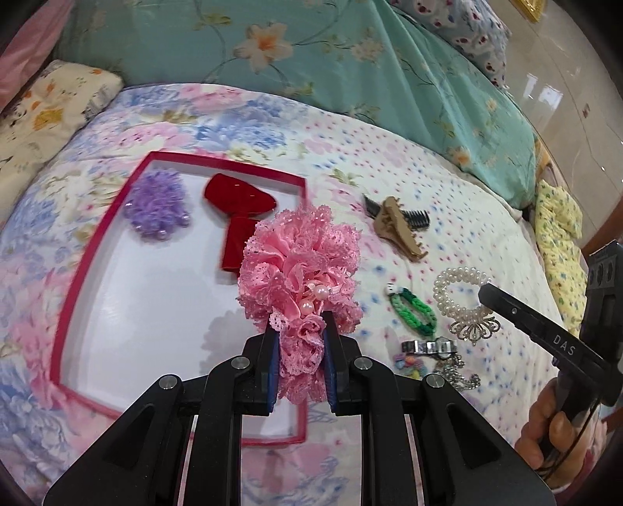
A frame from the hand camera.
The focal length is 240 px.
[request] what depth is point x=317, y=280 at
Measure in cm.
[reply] 11.9cm
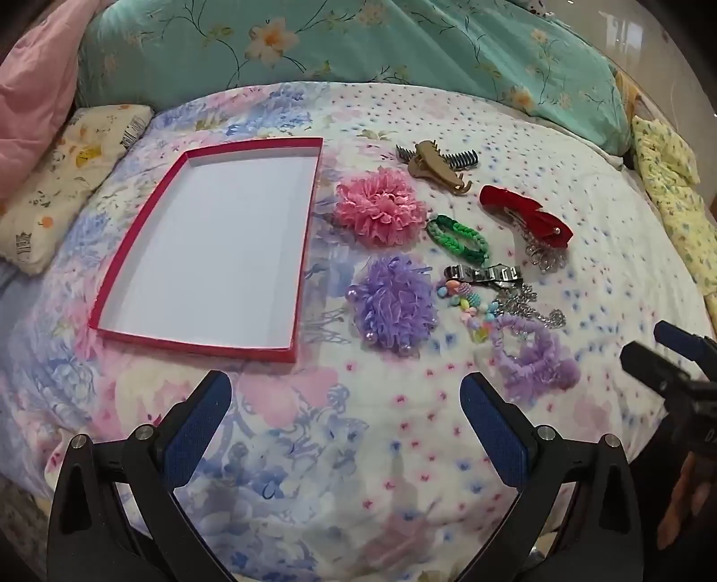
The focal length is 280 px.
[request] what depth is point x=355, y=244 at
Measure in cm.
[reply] 26.8cm
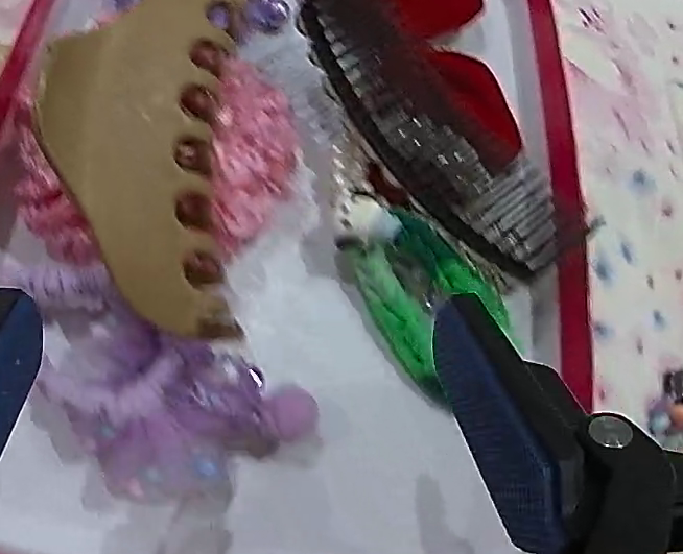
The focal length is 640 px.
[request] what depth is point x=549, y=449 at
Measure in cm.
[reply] 8.2cm
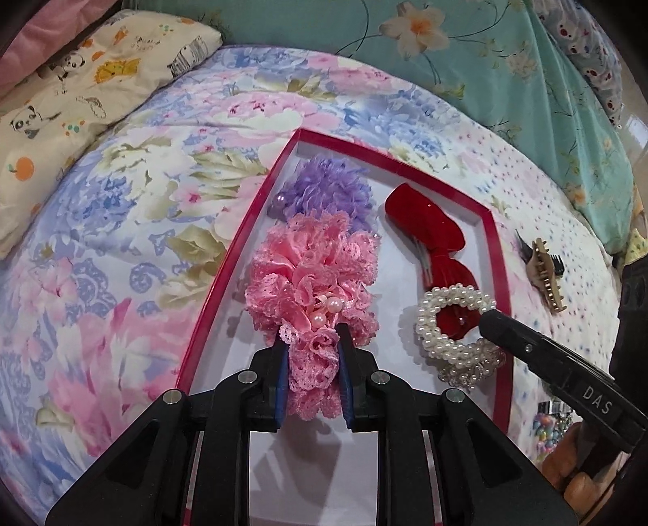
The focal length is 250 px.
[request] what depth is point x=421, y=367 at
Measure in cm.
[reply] 14.9cm
